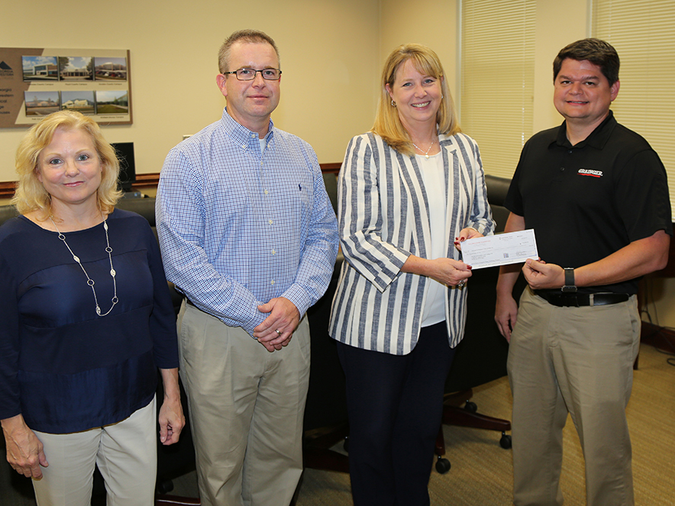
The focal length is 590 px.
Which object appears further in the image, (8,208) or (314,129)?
(314,129)

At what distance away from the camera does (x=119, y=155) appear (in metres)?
5.50

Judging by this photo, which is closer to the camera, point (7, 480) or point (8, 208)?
point (7, 480)

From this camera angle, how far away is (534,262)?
190 centimetres

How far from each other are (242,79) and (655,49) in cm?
362

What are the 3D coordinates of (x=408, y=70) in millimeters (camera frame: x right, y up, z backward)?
(233, 595, -1932)

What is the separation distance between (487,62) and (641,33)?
1.64 m

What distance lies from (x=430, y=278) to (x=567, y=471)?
4.59ft

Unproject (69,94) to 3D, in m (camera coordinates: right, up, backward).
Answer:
(-2.61, 1.55, -5.72)

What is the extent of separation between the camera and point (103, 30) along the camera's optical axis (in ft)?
18.8

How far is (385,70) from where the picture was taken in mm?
1992

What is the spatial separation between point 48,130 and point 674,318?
14.1ft

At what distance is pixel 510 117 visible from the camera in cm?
553

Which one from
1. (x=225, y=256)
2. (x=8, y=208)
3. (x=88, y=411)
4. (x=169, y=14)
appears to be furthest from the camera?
(x=169, y=14)

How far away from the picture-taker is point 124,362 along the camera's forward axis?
61.7 inches

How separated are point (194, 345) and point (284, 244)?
42cm

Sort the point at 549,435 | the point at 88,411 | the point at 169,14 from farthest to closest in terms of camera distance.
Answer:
the point at 169,14 > the point at 549,435 > the point at 88,411

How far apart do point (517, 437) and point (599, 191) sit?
957 millimetres

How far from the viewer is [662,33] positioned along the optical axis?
416 cm

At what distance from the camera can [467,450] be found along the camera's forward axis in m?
2.92

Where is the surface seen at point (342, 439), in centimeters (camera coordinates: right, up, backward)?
(2, -92, -292)

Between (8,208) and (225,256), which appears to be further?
(8,208)

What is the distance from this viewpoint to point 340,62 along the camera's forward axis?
6.98 metres
